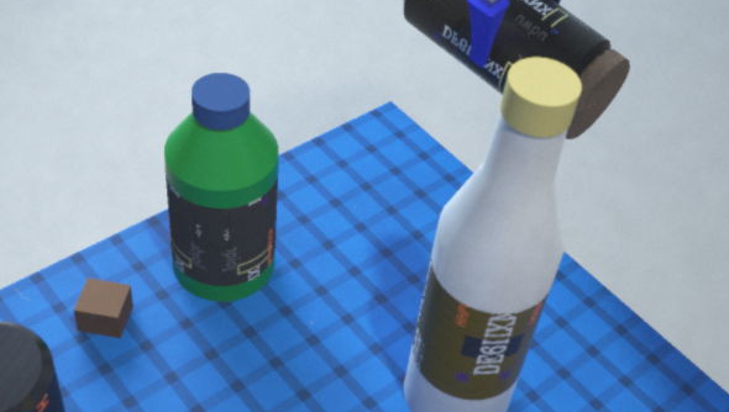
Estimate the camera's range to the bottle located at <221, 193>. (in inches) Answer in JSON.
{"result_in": 21.0}
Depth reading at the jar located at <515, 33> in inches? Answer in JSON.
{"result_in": 25.3}
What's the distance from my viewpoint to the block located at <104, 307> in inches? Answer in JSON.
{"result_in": 22.4}
